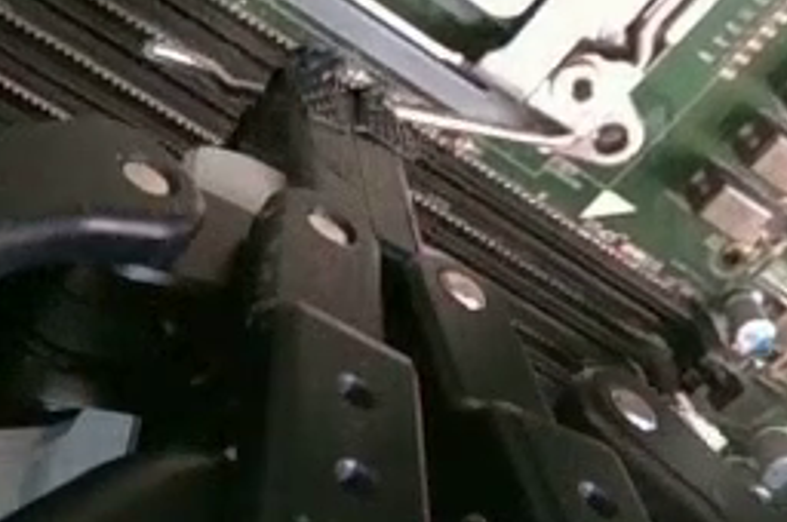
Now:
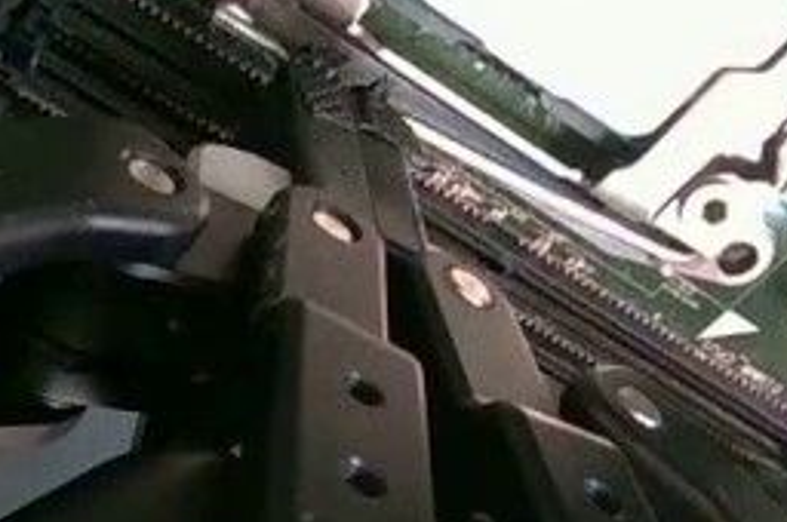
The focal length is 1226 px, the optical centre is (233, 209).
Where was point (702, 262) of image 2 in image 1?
[579, 142]
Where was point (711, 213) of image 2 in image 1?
[579, 91]
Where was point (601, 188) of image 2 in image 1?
[479, 69]
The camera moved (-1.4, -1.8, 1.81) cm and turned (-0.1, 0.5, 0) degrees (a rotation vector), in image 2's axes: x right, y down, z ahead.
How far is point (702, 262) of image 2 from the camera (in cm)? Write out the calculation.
Match in image 1: (579, 142)
Lens distortion: small
With the camera's turn undone = (579, 142) rotated by (0.1, -0.5, 0) degrees = (568, 140)
Disparity in x = 568 - 702 = -134 px
Pixels from centre = 568 - 233 = 335 px
Depth = (focal length * move right - pixels from centre * move ahead) / disparity = (1226 * (-1.4) - 335 * 1.81) / (-134) = (-1716.4 - 606.35) / (-134) = -2322.75 / (-134) = 17.3 cm
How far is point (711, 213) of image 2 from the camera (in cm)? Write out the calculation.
Match in image 1: (579, 91)
Lens distortion: small
With the camera's turn undone = (579, 91) rotated by (0.1, -0.5, 0) degrees = (568, 89)
Disparity in x = 568 - 711 = -143 px
Pixels from centre = 568 - 233 = 335 px
Depth = (focal length * move right - pixels from centre * move ahead) / disparity = (1226 * (-1.4) - 335 * 1.81) / (-143) = (-1716.4 - 606.35) / (-143) = -2322.75 / (-143) = 16.2 cm
